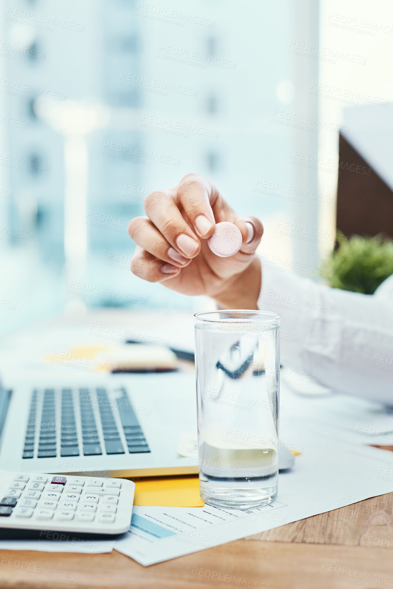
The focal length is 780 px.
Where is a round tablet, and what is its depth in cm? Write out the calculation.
Location: (226, 240)
Endpoints: (219, 256), (232, 223)
Size in the image = √((232 - 219)² + (256 - 223)²) = 35 px
Physical size ≈ 2.8 cm
Depth = focal length · physical size / size in the image = 780 · 2.8 / 35 = 62.4 cm
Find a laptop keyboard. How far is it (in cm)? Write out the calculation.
Location: (82, 424)
Endpoints: (28, 424), (140, 425)
Size in the image = √((140 - 28)² + (425 - 424)²) = 112 px
Physical size ≈ 9.5 cm
Depth = focal length · physical size / size in the image = 780 · 9.5 / 112 = 66.2 cm
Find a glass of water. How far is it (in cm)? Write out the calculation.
Location: (236, 407)
Endpoints: (236, 310), (239, 508)
Size in the image = √((239 - 236)² + (508 - 310)²) = 198 px
Physical size ≈ 13.5 cm
Depth = focal length · physical size / size in the image = 780 · 13.5 / 198 = 53.2 cm
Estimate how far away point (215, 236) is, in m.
0.61
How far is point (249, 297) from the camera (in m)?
0.79
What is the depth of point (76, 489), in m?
0.53
